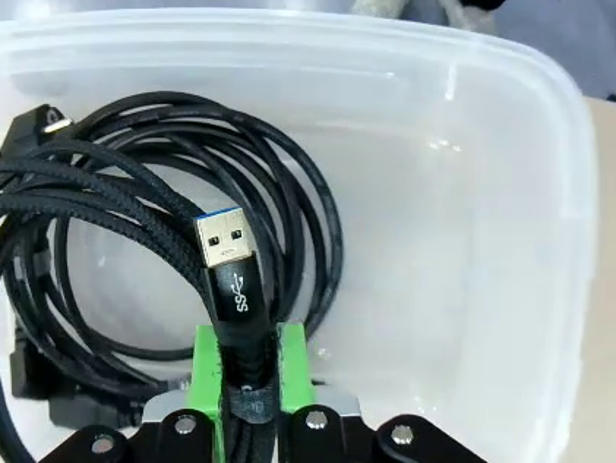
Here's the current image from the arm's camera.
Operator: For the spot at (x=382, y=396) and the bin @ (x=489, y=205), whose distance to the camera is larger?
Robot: The spot at (x=382, y=396).
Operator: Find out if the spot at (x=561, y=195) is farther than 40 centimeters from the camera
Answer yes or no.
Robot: No.
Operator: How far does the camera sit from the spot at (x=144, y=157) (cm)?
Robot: 24.9 centimeters.
